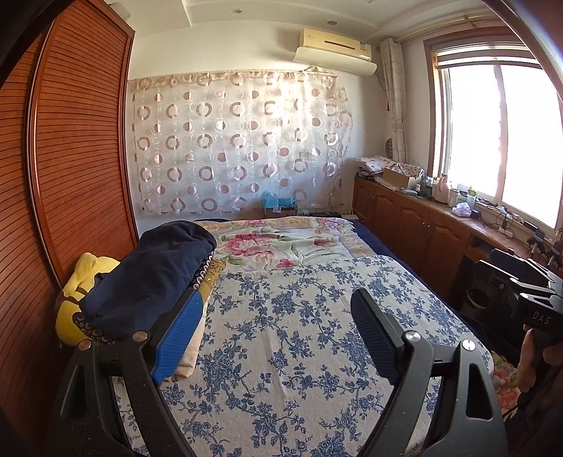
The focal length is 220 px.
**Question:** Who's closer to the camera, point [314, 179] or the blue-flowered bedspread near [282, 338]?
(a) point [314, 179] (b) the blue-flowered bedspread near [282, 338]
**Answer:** b

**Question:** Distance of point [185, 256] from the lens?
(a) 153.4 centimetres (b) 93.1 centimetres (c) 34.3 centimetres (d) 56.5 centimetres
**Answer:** c

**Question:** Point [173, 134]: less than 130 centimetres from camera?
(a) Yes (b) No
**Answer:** b

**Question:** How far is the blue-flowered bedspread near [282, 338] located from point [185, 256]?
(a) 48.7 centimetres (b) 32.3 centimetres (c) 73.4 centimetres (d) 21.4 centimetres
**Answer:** d

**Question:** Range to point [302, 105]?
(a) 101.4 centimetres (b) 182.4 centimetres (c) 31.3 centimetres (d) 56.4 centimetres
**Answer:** b

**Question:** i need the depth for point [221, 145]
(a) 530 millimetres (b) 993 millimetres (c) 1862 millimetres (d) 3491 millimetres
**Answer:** c

